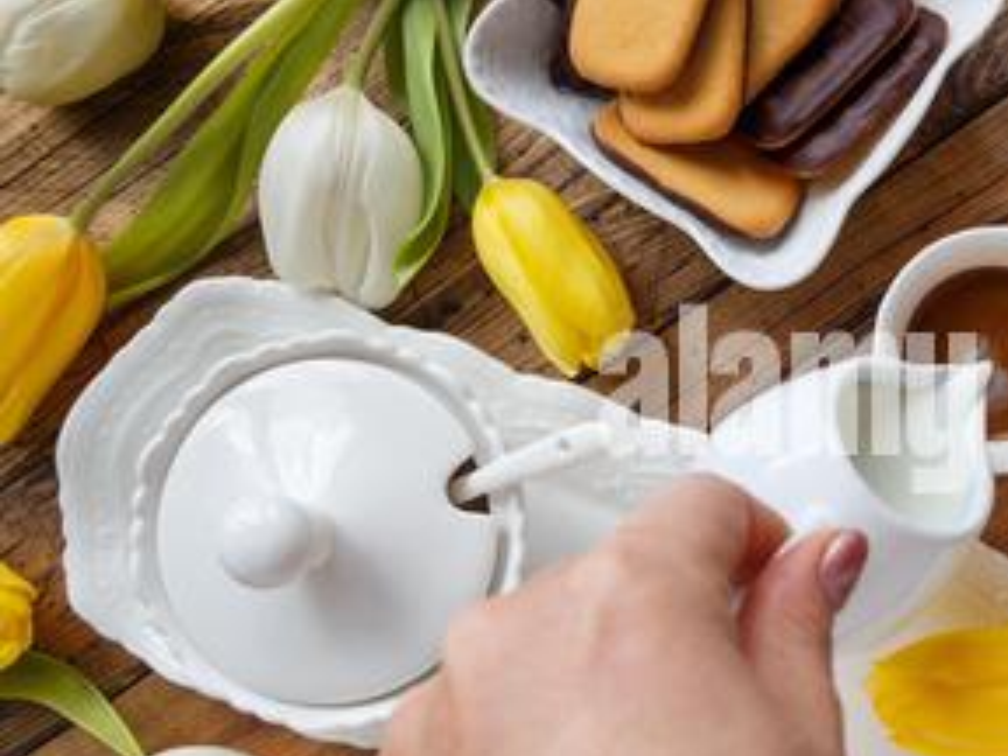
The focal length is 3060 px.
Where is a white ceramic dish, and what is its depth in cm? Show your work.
Position in the image: (274, 330)
Edge pixels: (64, 491), (694, 435)
Apparent span = √((694 − 64)² + (491 − 435)²) = 632 px
Physical span ≈ 17.2 cm
Depth = focal length × physical span ÷ apparent span = 3060 × 17.2 ÷ 632 = 83.3 cm
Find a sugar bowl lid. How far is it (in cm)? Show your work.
Position in the image: (320, 519)
Edge pixels: (197, 652), (449, 376)
Apparent span = √((449 − 197)² + (652 − 376)²) = 374 px
Physical span ≈ 9.4 cm
Depth = focal length × physical span ÷ apparent span = 3060 × 9.4 ÷ 374 = 76.9 cm
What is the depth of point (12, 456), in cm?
85.1
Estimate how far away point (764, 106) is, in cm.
80.3
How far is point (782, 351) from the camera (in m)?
0.840
